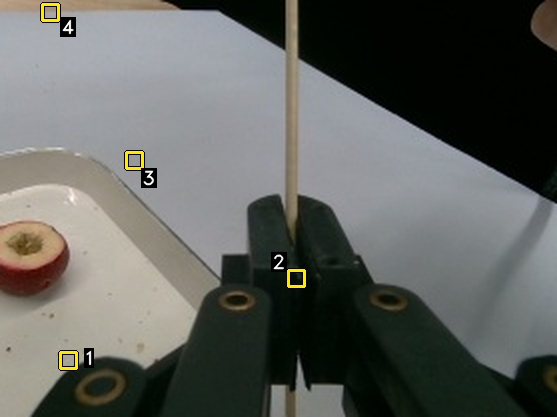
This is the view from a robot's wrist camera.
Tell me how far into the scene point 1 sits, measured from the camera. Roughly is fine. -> 15 cm
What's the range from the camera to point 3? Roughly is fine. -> 25 cm
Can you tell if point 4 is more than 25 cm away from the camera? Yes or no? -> yes
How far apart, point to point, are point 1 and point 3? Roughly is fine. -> 14 cm
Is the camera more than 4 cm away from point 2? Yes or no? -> yes
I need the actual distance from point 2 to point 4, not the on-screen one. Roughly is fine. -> 44 cm
